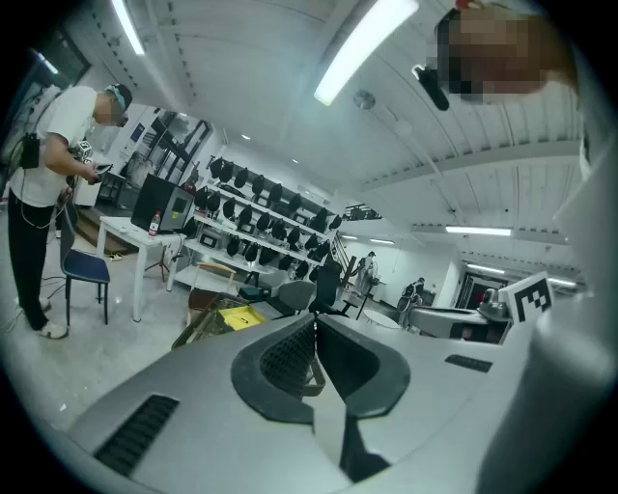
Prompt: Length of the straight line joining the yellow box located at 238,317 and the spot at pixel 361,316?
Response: I'd say 3.014 metres.

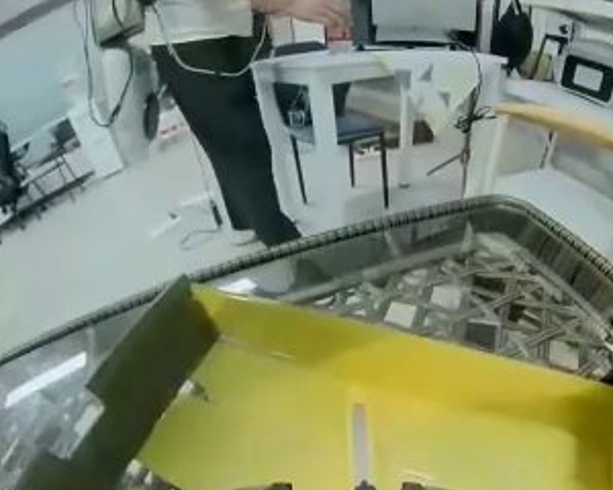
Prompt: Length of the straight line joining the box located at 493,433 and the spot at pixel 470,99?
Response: I'd say 1.188 metres.

